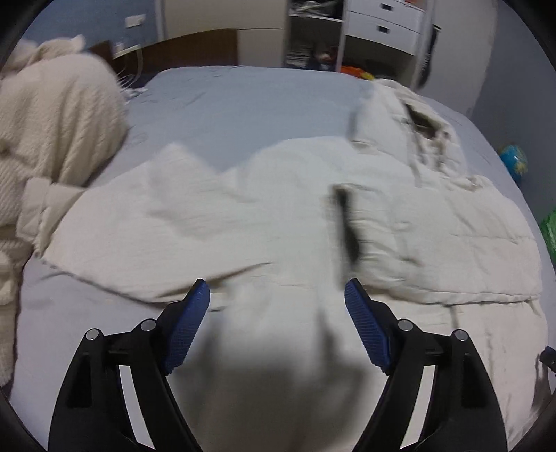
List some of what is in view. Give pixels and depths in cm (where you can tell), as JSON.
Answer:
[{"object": "cream knitted garment", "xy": [52, 132]}, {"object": "coat", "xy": [278, 226], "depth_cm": 20.3}]

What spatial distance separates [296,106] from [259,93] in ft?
0.473

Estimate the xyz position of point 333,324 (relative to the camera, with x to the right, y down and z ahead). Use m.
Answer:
(0.043, 0.076, 0.153)

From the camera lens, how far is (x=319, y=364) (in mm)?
134

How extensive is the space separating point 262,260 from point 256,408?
0.123m

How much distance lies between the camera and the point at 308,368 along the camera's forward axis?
13.2 cm

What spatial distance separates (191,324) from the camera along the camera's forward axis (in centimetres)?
8.8

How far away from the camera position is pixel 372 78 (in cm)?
113.8

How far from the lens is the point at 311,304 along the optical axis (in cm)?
16.0

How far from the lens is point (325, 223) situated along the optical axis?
0.216 meters

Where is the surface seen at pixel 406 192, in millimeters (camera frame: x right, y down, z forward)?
(181, -51, 261)

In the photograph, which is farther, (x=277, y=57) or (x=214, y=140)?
(x=277, y=57)

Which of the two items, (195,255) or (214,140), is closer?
(195,255)

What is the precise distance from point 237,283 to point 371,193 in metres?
0.167

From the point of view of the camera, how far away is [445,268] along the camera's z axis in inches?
7.75

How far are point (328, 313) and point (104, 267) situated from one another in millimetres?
240

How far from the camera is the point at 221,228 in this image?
196 millimetres

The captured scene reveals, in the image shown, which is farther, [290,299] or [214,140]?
[214,140]
